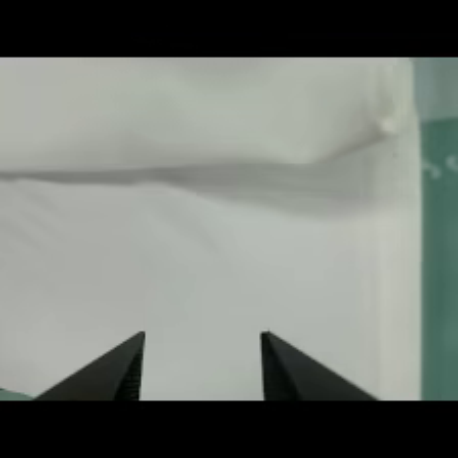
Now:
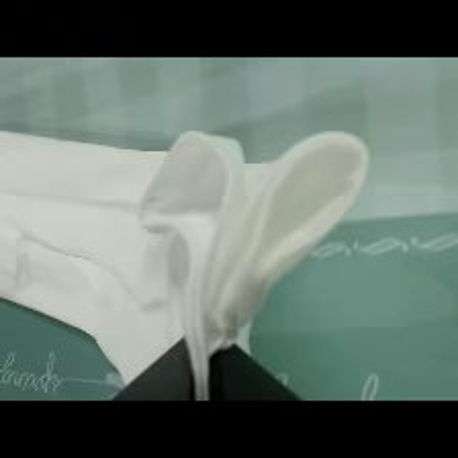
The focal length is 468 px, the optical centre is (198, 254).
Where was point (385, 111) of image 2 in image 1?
out of view
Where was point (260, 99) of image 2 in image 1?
out of view
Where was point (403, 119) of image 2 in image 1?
out of view
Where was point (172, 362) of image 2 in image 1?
on the gripper
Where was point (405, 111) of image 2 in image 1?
out of view
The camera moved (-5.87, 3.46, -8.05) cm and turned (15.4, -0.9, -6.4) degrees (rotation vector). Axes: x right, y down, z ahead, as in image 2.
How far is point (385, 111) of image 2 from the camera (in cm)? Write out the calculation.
In image 1: out of view, so can't triangulate
Depth by eye ~ 29.3 cm
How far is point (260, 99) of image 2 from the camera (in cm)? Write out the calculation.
In image 1: out of view, so can't triangulate
Depth by eye ~ 33.4 cm
